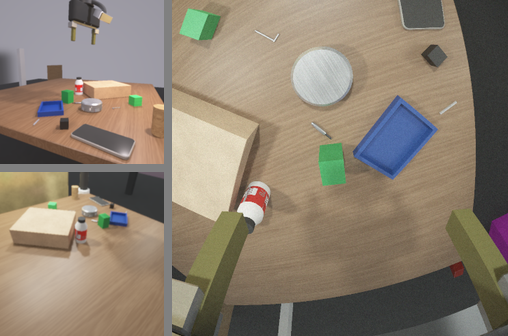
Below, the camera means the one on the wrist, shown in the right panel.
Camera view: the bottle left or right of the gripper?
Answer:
Left
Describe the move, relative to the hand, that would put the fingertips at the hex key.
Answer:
Left 10.4 cm, up 10.8 cm and forward 25.2 cm
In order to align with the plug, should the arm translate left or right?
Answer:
Left
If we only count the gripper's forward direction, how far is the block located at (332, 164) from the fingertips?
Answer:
21.2 cm
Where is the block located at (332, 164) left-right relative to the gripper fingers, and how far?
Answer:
Left 1.1 cm
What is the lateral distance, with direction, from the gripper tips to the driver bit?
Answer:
Right 19.0 cm
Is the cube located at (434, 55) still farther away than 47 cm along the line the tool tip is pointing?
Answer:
No
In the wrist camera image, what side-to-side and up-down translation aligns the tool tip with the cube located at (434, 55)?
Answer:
Right 14.0 cm and up 8.3 cm
